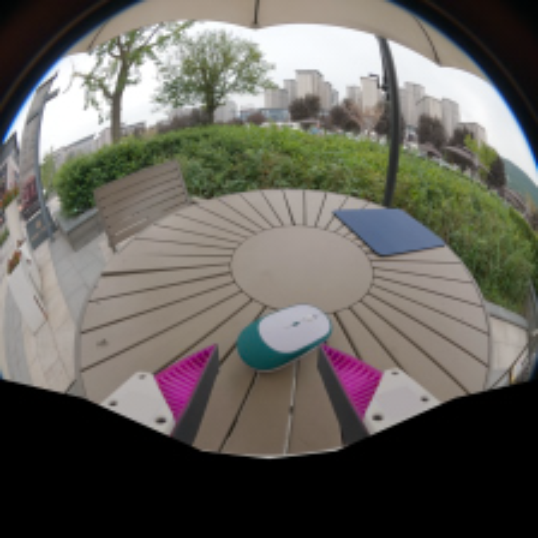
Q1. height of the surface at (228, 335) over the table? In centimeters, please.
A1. roughly 0.0 cm

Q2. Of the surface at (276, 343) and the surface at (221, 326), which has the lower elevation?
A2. the surface at (221, 326)

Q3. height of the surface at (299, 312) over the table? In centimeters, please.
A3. roughly 2.5 cm

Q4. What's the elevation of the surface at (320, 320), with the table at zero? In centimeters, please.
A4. roughly 2.2 cm

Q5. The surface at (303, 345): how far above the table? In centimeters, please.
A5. roughly 2.4 cm

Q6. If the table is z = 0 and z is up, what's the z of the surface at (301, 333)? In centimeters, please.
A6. roughly 2.5 cm

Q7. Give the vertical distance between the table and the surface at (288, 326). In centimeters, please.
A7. roughly 2.7 cm

